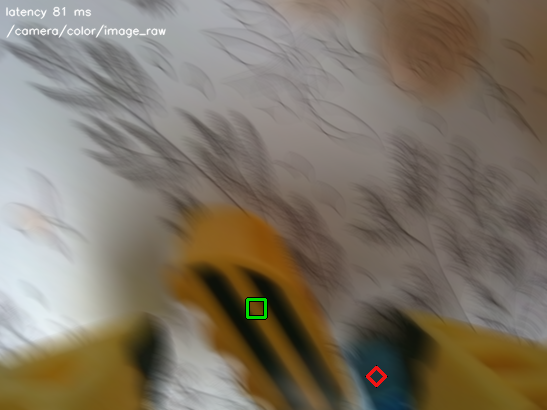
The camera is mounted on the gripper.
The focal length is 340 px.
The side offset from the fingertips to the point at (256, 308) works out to 0.5cm to the left.
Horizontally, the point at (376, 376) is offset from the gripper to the right.
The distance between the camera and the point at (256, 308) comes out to 6.8cm.
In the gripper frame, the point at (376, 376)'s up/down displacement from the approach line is 1.8cm down.
